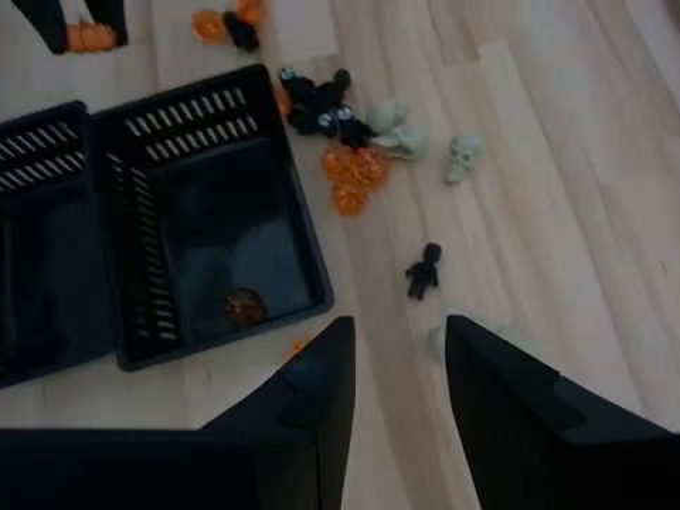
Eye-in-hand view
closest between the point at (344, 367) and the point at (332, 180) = the point at (344, 367)
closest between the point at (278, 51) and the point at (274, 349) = the point at (274, 349)
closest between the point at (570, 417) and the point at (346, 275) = the point at (570, 417)
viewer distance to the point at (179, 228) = 30.6 cm
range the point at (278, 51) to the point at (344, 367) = 31.6 cm
